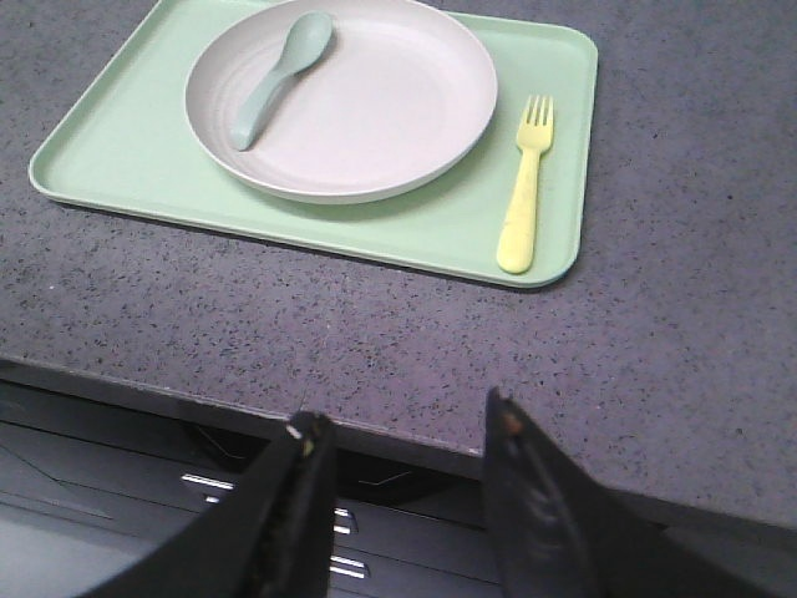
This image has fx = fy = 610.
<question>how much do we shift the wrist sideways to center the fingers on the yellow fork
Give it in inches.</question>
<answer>Right: 3.8 inches</answer>
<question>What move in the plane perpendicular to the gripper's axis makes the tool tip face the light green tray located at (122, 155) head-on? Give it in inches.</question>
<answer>Left: 8.0 inches, up: 0.1 inches</answer>
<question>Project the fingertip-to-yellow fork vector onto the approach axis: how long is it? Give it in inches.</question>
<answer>Approximately 14.2 inches</answer>
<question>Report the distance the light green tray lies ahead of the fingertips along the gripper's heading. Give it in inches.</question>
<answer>Approximately 13.8 inches</answer>
